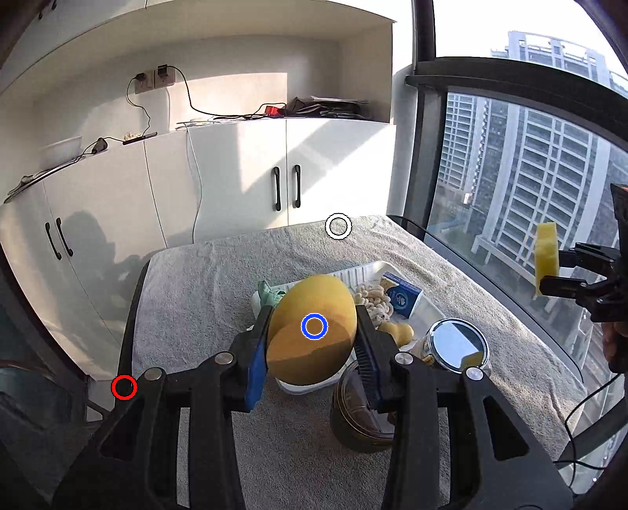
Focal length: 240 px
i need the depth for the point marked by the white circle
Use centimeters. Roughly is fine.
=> 67 cm
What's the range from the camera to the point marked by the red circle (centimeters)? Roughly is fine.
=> 24 cm
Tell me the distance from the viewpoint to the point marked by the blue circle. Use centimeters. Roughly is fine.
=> 9 cm
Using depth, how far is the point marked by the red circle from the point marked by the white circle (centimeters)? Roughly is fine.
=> 62 cm
